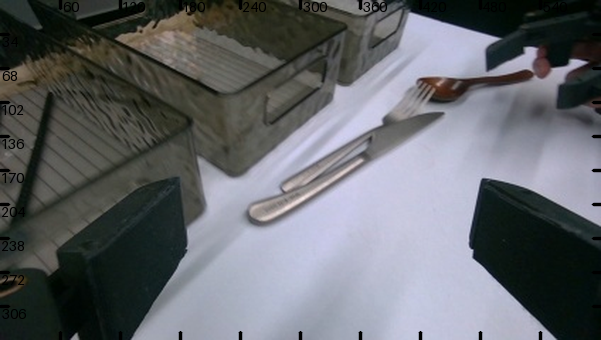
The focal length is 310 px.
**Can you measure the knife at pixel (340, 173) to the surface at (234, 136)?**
I get 91 mm.

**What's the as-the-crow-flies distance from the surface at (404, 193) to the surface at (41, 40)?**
Roughly 306 mm in a straight line.

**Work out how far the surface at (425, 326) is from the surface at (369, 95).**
Straight line: 235 mm.

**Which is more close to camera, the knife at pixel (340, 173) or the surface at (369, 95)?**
That would be the knife at pixel (340, 173).

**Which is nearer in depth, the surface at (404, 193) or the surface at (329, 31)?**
The surface at (404, 193) is the nearer one.

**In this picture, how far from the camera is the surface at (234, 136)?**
Roughly 216 mm.

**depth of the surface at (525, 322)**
That's 184 mm.

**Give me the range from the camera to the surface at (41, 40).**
I'd say 235 mm.

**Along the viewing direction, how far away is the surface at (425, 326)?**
About 178 mm from the camera.

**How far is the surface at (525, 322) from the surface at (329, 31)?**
My estimate is 266 mm.

